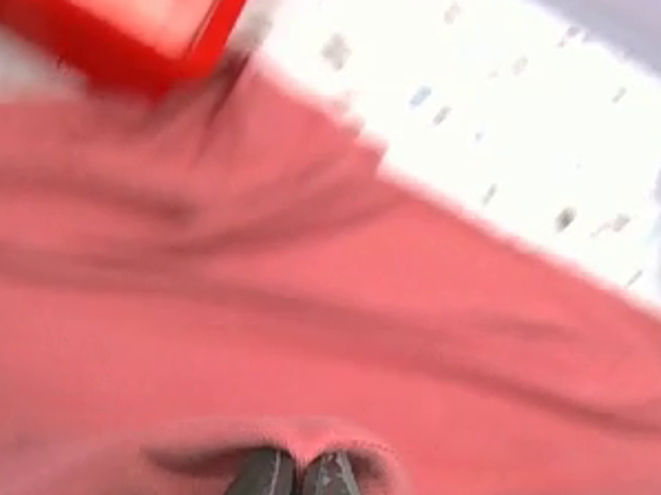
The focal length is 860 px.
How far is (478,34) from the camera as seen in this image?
70.8cm

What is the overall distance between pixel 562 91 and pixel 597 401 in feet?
0.893

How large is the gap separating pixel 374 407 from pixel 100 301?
0.173 m

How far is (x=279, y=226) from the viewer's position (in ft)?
1.763

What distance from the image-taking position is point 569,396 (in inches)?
23.01

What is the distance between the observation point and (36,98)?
0.498m

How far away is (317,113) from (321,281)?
122 mm

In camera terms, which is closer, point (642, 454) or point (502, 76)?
point (642, 454)

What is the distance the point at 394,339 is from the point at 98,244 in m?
0.190

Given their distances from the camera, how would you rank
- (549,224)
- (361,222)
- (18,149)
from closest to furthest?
1. (18,149)
2. (361,222)
3. (549,224)

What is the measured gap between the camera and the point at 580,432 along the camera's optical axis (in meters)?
0.586

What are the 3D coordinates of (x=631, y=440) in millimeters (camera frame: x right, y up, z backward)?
(217, -139, -605)

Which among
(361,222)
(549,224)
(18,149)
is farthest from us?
(549,224)

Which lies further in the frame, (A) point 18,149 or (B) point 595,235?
(B) point 595,235

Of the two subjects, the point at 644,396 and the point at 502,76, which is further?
the point at 502,76

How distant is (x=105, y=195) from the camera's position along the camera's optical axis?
0.488 metres

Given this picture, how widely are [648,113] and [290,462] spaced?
0.717 metres

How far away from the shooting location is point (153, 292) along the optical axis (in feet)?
1.582

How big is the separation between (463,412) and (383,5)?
316 millimetres

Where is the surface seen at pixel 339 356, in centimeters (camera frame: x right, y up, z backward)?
(0.6, -6.7, -52.3)

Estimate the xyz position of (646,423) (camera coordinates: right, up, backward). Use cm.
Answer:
(22.8, -12.7, -60.7)

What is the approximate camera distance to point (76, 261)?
466mm

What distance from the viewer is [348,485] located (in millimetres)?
122
